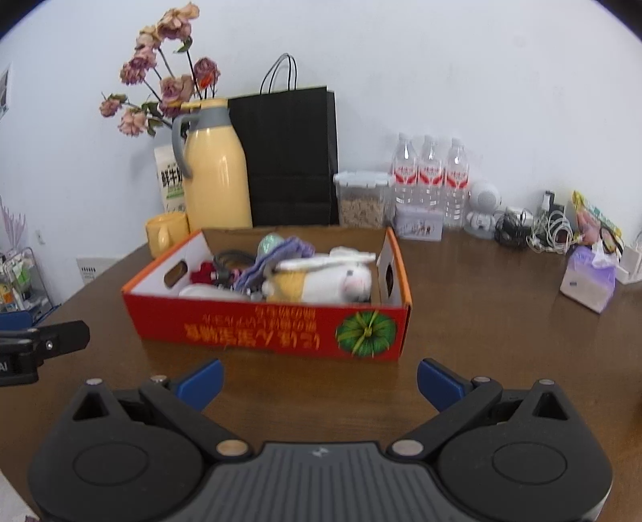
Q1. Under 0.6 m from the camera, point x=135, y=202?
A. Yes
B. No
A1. B.

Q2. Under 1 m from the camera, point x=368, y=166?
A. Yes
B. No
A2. A.

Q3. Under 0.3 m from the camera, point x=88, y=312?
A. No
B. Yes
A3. A.

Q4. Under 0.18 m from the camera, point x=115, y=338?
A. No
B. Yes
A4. A.

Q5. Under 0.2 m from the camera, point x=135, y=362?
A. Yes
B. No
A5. B.

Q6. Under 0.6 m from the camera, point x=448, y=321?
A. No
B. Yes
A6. B.

